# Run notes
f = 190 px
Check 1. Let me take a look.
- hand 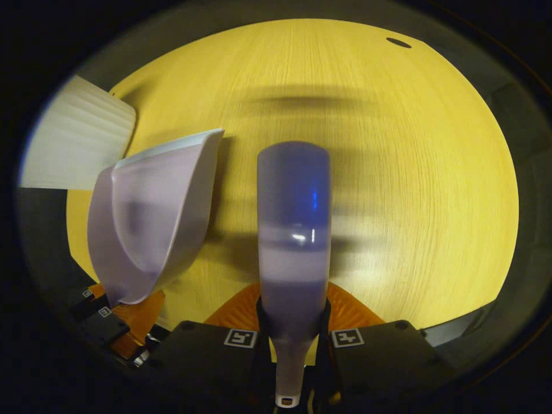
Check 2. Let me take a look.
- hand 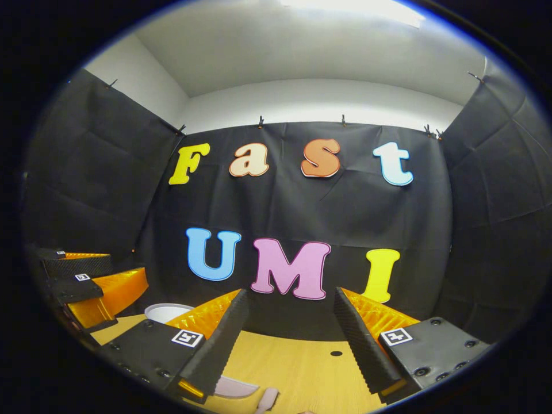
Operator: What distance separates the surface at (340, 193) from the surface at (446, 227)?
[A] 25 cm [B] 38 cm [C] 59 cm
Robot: [C] 59 cm
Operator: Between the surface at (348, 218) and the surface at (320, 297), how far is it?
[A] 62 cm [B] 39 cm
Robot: [B] 39 cm
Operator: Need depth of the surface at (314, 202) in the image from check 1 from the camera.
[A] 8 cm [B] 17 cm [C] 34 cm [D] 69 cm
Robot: [A] 8 cm
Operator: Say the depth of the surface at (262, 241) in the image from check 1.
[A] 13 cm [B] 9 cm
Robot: [B] 9 cm
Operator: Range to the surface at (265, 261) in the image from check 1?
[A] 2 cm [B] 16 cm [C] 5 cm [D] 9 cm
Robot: [D] 9 cm
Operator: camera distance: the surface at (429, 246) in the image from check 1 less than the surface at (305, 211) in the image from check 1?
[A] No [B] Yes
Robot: [A] No
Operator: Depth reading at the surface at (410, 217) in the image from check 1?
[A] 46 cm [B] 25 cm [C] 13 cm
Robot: [C] 13 cm
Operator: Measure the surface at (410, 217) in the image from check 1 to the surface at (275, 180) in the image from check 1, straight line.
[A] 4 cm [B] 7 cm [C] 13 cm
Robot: [C] 13 cm
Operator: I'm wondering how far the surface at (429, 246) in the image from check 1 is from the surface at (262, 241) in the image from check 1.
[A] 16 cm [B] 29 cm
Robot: [A] 16 cm
